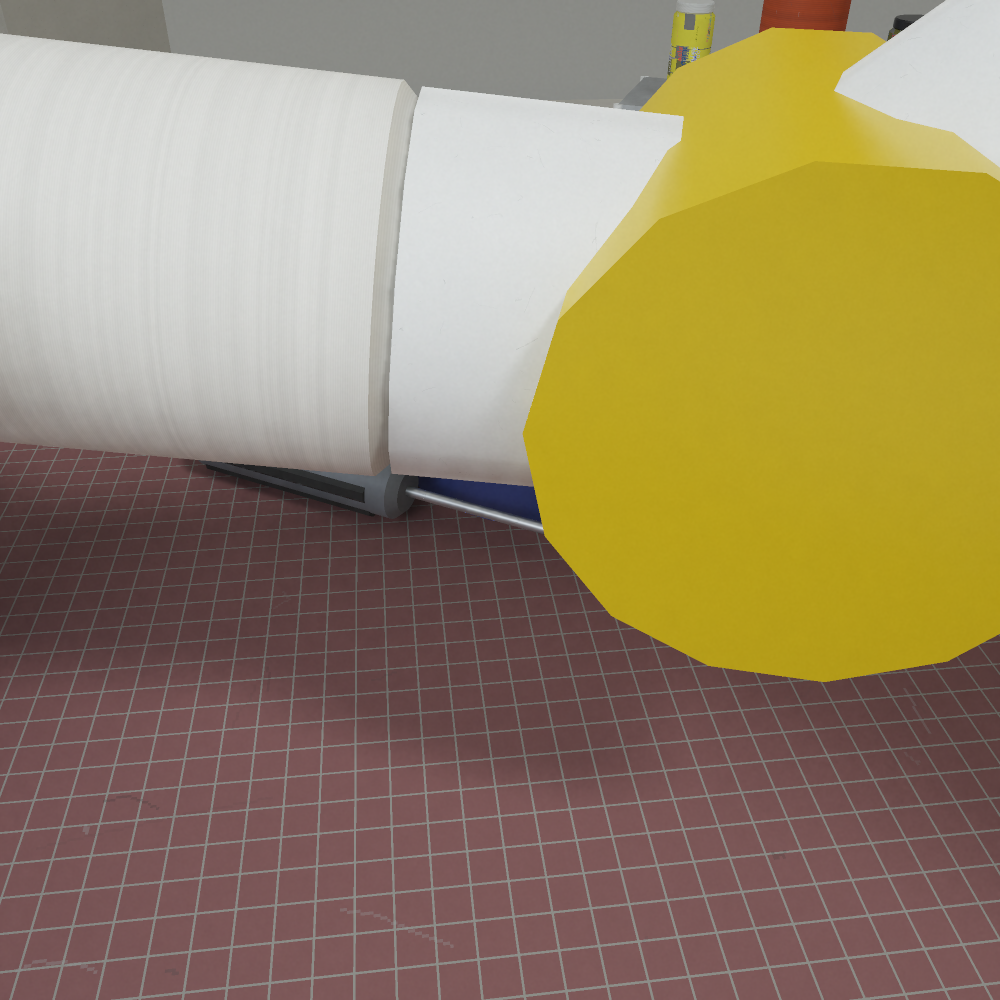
Q1. Looking at this photo, what's the depth of the surface at (913, 643)?
A1. Depth: 14.8 centimeters.

Q2. What's the z-distance of the surface at (277, 671) from the camera?
A2. Maybe 24.9 centimeters.

Q3. How far from the camera would you say the surface at (265, 375) is?
A3. Depth: 13.9 centimeters.

Q4. How far away from the viewer does the surface at (578, 415) sit?
A4. I'd say 13.5 centimeters.

Q5. i need the depth for the surface at (160, 43)
A5. About 506.7 centimeters from the camera.

Q6. In this picture, how far from the camera is the surface at (941, 546)?
A6. Close to 13.7 centimeters.

Q7. Please estimate how far the surface at (160, 43) lies from the surface at (265, 375).
A7. Looks like 578.7 centimeters.

